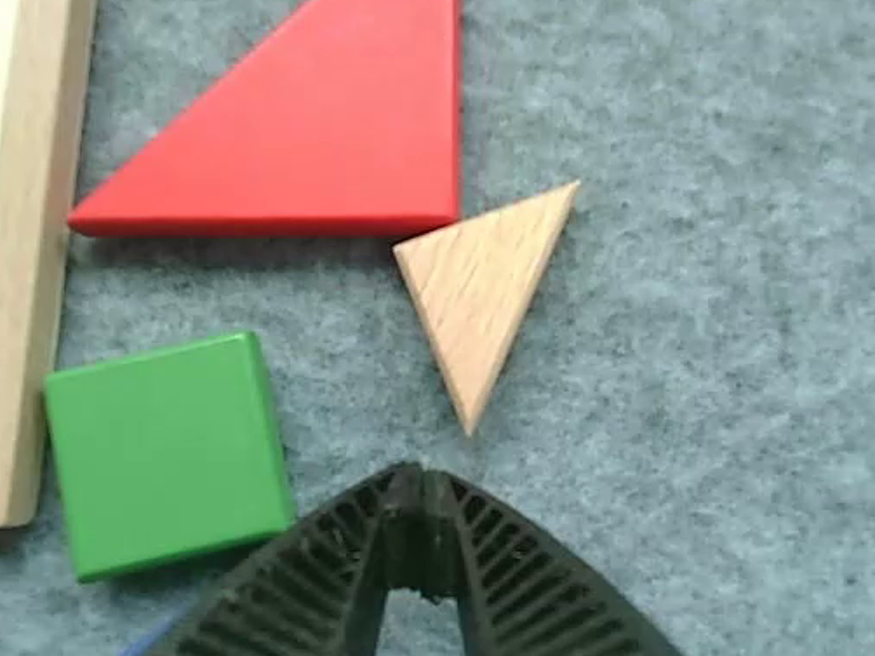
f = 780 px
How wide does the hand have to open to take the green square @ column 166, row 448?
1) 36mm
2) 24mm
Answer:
1) 36mm
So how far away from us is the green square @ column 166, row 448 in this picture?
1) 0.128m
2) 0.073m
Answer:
1) 0.128m
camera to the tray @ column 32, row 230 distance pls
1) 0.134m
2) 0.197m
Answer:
1) 0.134m
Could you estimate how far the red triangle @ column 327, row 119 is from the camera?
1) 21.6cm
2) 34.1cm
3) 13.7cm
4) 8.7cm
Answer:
3) 13.7cm
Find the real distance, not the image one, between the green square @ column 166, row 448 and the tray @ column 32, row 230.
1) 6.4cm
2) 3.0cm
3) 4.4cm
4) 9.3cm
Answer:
3) 4.4cm
